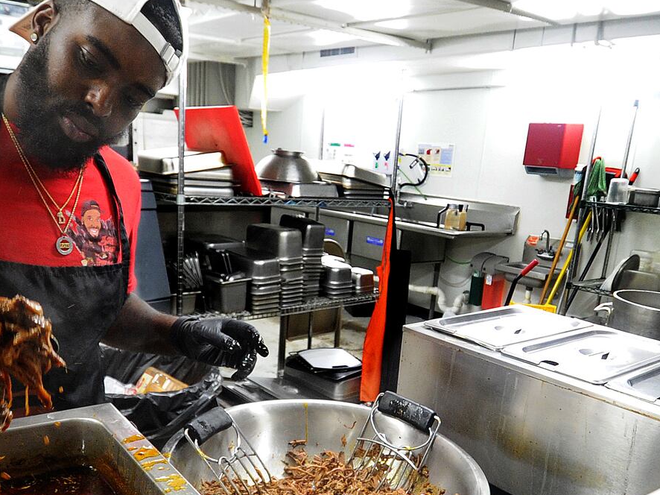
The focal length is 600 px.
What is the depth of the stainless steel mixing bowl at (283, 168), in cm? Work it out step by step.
Edges: (255, 168), (316, 172)
Real size ≈ 36.1 cm
Size in pixels = sqrt((316 - 255)^2 + (172 - 168)^2) = 61 px
Depth = focal length * real size / size in pixels = 600 * 36.1 / 61 = 355.1 cm
